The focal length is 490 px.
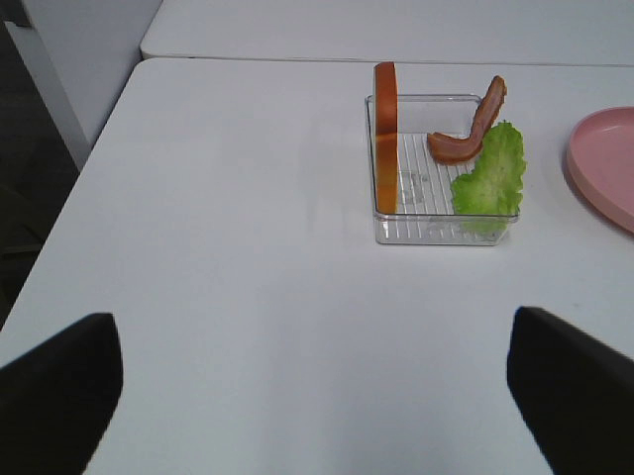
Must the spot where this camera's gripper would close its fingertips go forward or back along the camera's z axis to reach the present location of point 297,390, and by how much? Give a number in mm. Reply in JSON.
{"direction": "forward", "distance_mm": 269}

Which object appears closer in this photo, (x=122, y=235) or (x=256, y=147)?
(x=122, y=235)

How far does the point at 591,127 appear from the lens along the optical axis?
578 millimetres

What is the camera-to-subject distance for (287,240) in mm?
490

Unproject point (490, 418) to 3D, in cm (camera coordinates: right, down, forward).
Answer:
(13.4, 15.4, 37.6)

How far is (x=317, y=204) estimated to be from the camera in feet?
1.72

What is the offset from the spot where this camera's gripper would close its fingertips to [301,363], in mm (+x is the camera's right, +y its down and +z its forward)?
(-11, 90, 283)

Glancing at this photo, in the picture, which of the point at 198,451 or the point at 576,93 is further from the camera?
the point at 576,93

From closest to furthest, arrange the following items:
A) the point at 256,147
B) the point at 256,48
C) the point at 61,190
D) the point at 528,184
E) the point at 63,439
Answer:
the point at 63,439
the point at 528,184
the point at 256,147
the point at 256,48
the point at 61,190

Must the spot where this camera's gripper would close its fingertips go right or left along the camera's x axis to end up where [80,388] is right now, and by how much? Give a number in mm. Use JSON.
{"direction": "left", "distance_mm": 48}

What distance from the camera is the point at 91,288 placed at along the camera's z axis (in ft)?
1.48

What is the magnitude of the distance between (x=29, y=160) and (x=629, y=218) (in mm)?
1697

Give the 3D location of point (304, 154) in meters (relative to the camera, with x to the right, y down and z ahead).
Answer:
(-0.012, -0.072, 0.576)

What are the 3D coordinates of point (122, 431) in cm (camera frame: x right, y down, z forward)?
(-14.4, 16.2, 36.9)

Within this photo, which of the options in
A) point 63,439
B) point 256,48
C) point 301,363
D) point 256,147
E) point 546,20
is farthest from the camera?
point 546,20

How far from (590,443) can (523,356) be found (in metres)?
0.03

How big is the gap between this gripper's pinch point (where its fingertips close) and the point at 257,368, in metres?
0.30

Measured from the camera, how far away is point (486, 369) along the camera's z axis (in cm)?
40.1

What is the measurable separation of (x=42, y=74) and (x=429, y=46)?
1.697 feet

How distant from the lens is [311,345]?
16.31 inches

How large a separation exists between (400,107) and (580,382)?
51.2cm

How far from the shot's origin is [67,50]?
54.0 centimetres

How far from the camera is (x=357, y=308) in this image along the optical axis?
0.44m

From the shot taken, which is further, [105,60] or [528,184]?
[105,60]

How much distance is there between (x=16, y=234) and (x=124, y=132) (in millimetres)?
640

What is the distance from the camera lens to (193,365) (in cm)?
40.3

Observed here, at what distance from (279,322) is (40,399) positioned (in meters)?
0.35
